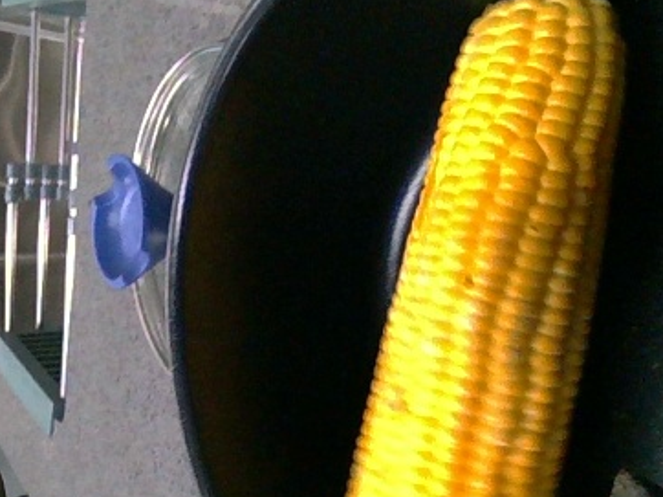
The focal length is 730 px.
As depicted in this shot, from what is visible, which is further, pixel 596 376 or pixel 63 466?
pixel 63 466

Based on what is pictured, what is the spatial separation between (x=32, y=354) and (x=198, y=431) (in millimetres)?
500

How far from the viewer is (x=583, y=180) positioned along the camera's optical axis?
0.595 feet

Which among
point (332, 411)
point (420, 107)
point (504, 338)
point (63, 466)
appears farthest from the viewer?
point (63, 466)

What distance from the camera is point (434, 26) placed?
20.7cm

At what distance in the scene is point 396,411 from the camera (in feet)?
0.624

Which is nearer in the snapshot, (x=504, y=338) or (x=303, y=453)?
(x=504, y=338)

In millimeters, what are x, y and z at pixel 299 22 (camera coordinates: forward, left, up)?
(202, 9, 60)

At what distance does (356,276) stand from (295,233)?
28 mm

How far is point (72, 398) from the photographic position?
56.2 cm

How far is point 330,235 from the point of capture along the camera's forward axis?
25.5 cm

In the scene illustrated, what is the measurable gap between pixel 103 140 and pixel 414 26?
34.9 cm

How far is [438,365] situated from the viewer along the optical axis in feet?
0.600

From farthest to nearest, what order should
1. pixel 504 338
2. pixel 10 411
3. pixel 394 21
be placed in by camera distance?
pixel 10 411
pixel 394 21
pixel 504 338

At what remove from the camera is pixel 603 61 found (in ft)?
0.600

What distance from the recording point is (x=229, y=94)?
0.214 meters

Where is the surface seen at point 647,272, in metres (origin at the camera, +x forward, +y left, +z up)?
(0.196, -0.079, -0.007)

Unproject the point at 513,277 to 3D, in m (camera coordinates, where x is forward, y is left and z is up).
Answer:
(0.178, -0.042, -0.007)

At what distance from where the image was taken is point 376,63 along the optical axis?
0.219m

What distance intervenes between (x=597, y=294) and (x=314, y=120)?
9.5 cm

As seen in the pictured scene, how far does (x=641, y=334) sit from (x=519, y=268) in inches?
1.71

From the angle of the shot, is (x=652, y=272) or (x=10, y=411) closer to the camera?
(x=652, y=272)

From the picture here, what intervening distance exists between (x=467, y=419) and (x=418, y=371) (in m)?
0.017
